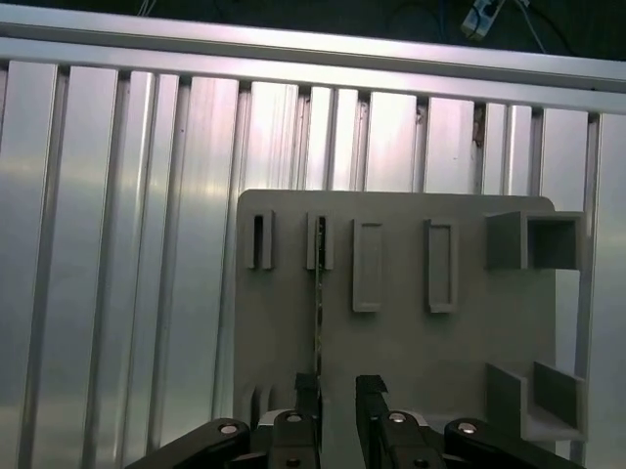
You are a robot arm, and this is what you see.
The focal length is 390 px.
Operator: How far do you reckon the spot at pixel (x=125, y=89) is from the grey tray near (x=411, y=357), in centimeters? No need to be exact. Digits only.
Robot: 26
Operator: In three-dimensional space, how far apart are the spot at pixel (x=306, y=135) and the spot at pixel (x=416, y=272), in centimeters? No need to be exact. Digits only.
Robot: 12
Operator: Guess how far the grey tray near (x=411, y=357) is from the lens. (Unit: centimeters) No need to be exact. Digits only.
Robot: 25
Operator: Give me the direct distance from the spot at pixel (x=145, y=249) to the spot at pixel (x=113, y=302). (Unit: centimeters) No need to be exact. Digits only.
Robot: 4
Operator: What is the direct line distance between the spot at pixel (x=285, y=283) and the spot at pixel (x=283, y=373), in centimeters? No need to be exact. Digits only.
Robot: 6
Operator: I'd like the distance from the camera to the spot at pixel (x=145, y=249). (Unit: centimeters) No need to be exact. Digits only.
Robot: 25
Operator: How far away from the viewer does the spot at pixel (x=113, y=302) sit, in centimeters? No need to be exact. Digits only.
Robot: 25
Operator: Give the depth of the spot at pixel (x=283, y=373) relative to the camera. (Unit: centimeters) No need to be exact. Digits only.
Robot: 24
